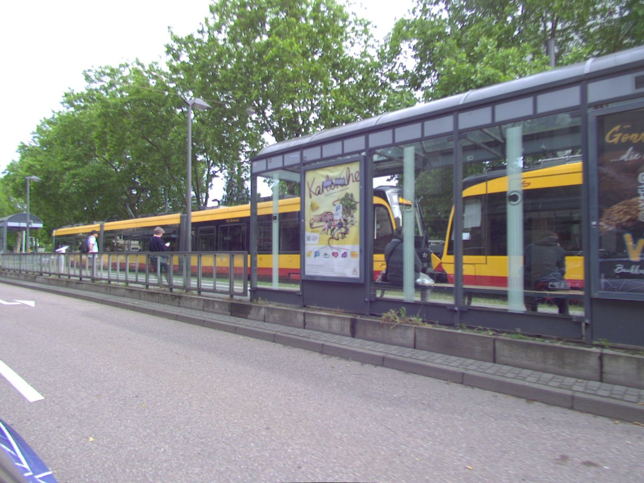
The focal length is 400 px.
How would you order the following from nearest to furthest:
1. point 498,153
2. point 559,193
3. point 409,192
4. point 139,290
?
point 409,192, point 498,153, point 559,193, point 139,290

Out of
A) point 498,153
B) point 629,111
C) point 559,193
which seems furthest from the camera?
point 559,193

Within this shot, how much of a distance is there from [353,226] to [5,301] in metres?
12.6

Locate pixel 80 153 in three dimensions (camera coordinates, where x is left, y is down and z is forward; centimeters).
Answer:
(2304, -822, 3885)

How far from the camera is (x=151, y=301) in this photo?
32.5ft

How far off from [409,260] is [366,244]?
73 centimetres

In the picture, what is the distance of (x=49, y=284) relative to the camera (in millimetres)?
15686

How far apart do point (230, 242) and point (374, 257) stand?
56.8ft

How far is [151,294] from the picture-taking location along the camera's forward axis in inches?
393

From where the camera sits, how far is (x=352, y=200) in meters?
6.03

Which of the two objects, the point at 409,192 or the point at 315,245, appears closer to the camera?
the point at 409,192

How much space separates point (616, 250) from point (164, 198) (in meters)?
48.7

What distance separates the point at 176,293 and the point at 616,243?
334 inches

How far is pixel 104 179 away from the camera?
1545 inches

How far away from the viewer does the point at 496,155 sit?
645cm

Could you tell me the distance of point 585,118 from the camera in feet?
13.1

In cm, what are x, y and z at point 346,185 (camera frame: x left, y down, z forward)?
(-39, -84, 614)

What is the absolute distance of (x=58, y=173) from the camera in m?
40.2

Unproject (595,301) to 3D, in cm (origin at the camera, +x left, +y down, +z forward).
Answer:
(-274, 58, 396)

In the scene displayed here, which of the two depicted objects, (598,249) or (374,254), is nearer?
(598,249)

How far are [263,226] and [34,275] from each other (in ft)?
34.1

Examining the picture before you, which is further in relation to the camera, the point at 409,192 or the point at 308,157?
the point at 308,157

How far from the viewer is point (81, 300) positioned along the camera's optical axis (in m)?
11.8
